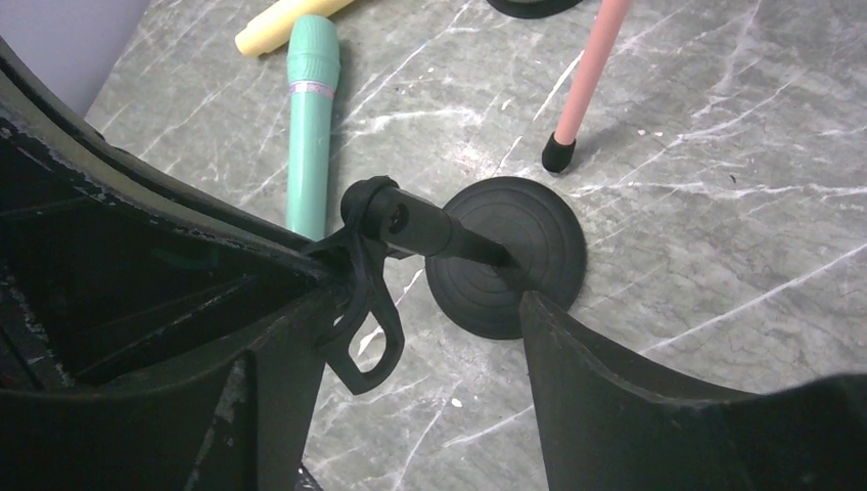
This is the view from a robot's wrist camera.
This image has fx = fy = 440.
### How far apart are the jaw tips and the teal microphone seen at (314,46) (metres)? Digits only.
0.304

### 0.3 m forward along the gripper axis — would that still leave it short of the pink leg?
nope

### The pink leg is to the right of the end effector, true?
yep

